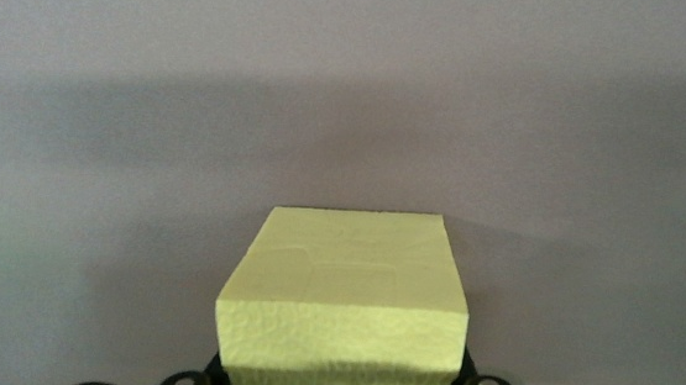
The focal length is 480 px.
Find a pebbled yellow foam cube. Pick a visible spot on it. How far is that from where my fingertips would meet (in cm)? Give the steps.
Where the fingertips would meet: at (349, 355), depth ≈ 16.4 cm
Pebbled yellow foam cube: at (341, 307), depth ≈ 11.4 cm
Forward = object depth − fingertip depth = 11.4 − 16.4 = -5.0 cm
Right of the fingertips ≈ 0.1 cm
Down from the fingertips ≈ -3.0 cm
Distance = √(forward² + right² + down²) = √((-5.0)² + 0.1² + (-3.0)²) = 5.8 cm
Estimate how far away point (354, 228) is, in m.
0.158
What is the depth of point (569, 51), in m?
0.149
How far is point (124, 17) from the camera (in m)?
0.154
